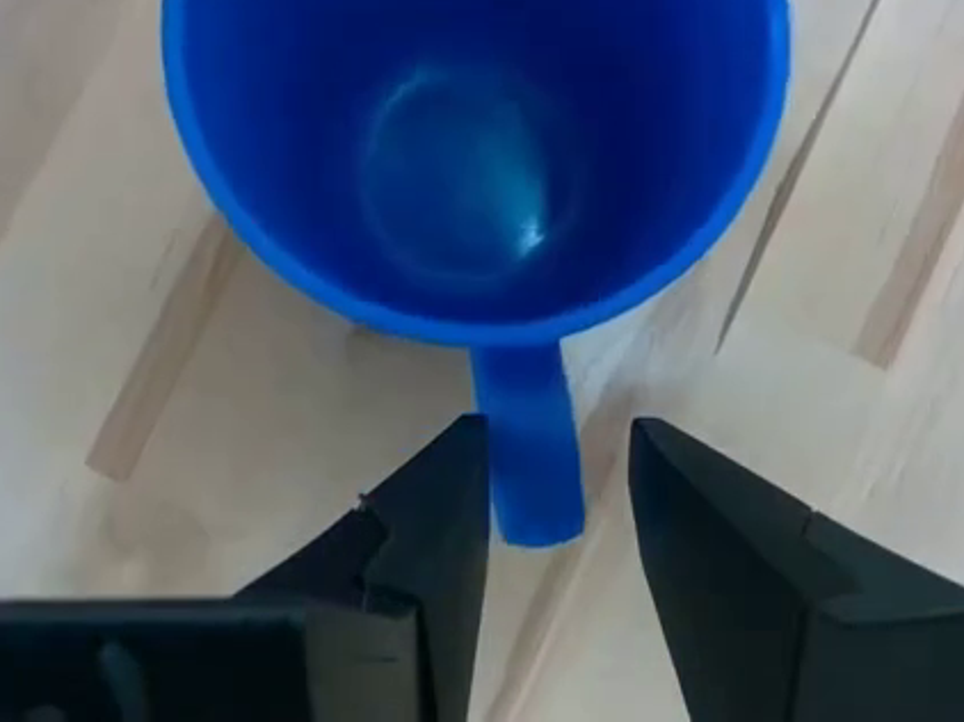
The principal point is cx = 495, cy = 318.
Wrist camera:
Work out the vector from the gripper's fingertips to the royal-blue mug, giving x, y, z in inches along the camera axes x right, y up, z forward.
(-0.6, 3.1, 2.9)
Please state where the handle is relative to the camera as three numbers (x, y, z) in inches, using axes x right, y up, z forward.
(0.2, -0.4, 4.4)
